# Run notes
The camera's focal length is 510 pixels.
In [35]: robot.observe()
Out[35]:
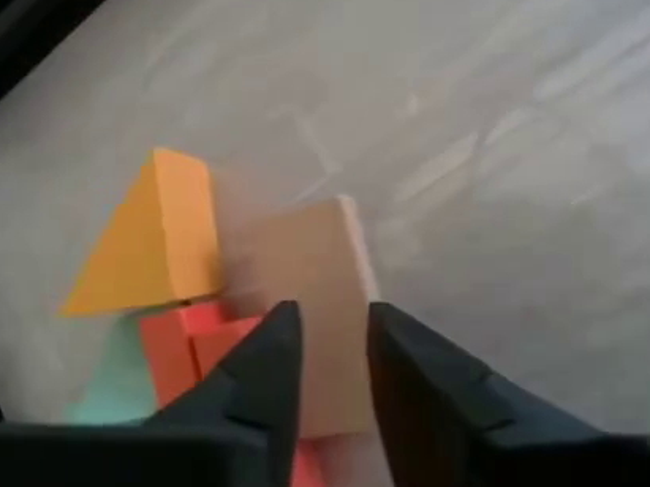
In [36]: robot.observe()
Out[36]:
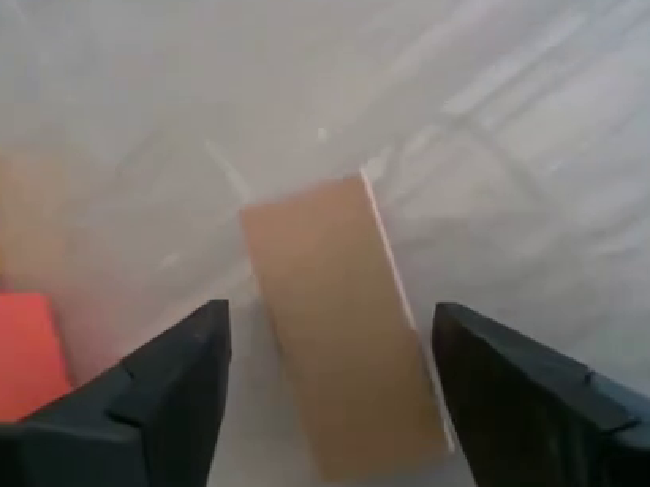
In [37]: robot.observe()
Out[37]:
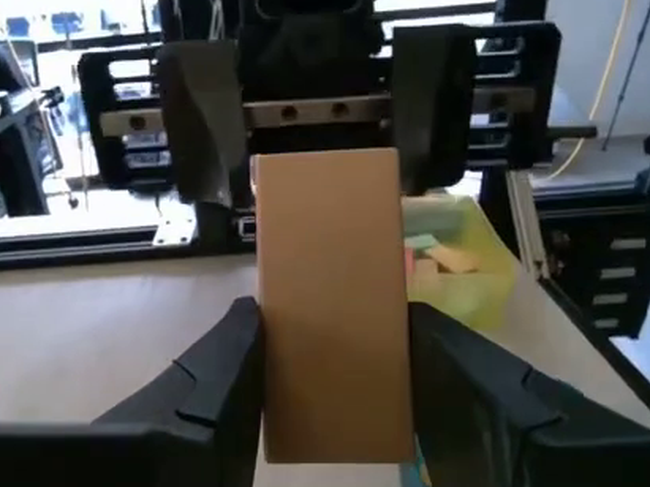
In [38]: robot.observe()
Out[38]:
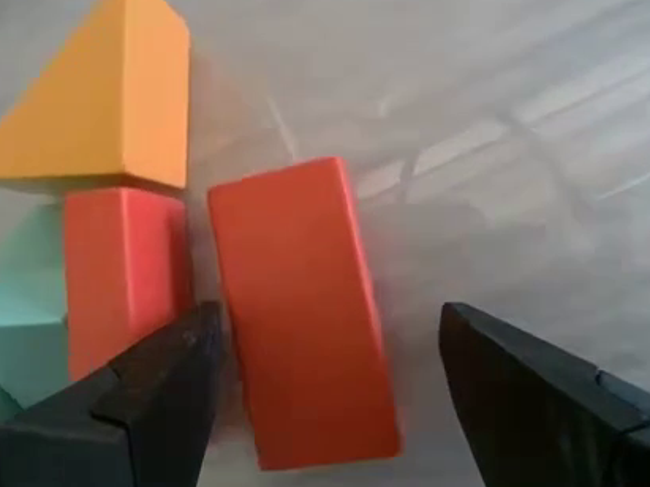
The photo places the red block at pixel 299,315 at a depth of four inches.
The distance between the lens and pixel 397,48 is five inches.
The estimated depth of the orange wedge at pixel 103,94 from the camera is four inches.
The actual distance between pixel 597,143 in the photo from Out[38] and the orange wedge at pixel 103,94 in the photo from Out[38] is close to four inches.
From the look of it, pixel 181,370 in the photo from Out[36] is three inches from the camera.
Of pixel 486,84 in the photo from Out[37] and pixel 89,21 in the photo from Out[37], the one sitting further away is pixel 89,21 in the photo from Out[37].
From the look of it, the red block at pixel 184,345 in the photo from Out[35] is five inches from the camera.
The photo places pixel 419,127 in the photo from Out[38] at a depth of five inches.
